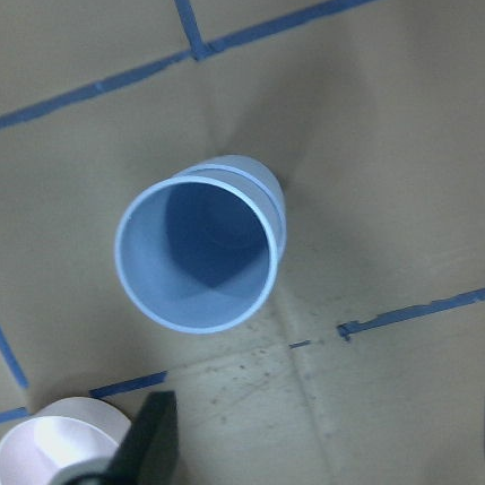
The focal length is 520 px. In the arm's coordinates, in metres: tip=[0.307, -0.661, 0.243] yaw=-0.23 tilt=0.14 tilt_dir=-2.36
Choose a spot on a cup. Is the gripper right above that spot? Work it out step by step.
Cup: pixel (202, 236)
Where the gripper would land: (329, 224)
Error right in the image ≈ -0.090 m
Error up in the image ≈ -0.002 m
Image right, in the arm's axes = (cos(yaw), sin(yaw)) = (cos(-0.23), sin(-0.23)) = (0.974, -0.228)
Image up, in the arm's axes = (-sin(yaw), cos(yaw)) = (0.228, 0.974)
Move = error right × image right + error up × image up = -0.090 × (0.974, -0.228) + (-0.002) × (0.228, 0.974) = (-0.088, 0.019) m
Goal = tip + move = (0.307, -0.661) + (-0.088, 0.019) = (0.219, -0.642) m
Length of the move = √((-0.088)² + 0.019²) = 0.090 m
Lined up (within 0.02 m)? 0.090 ≥ 0.02, so no
